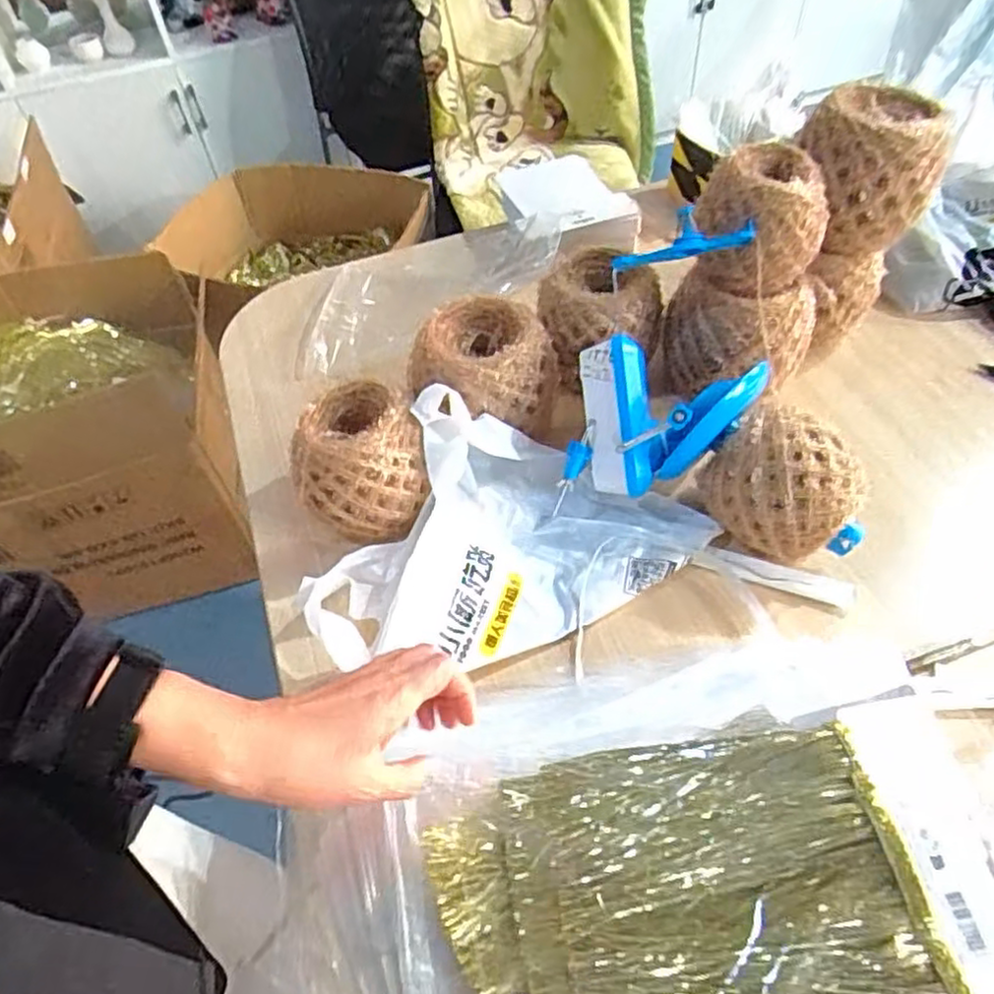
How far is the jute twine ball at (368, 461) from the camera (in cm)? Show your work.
Endpoints: (366, 379), (366, 544)
True span ≈ 16.6 cm
Span in pixels = 544 - 379 = 165 px
Focal length ≈ 720 px
Depth = focal length * true span / span in pixels = 720 * 16.6 / 165 = 72.4 cm
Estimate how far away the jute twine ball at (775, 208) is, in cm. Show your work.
Endpoints: (761, 142), (762, 297)
True span ≈ 15.3 cm
Span in pixels = sqrt((762 - 761)^2 + (297 - 142)^2) = 155 px
Depth = focal length * true span / span in pixels = 720 * 15.3 / 155 = 71.1 cm
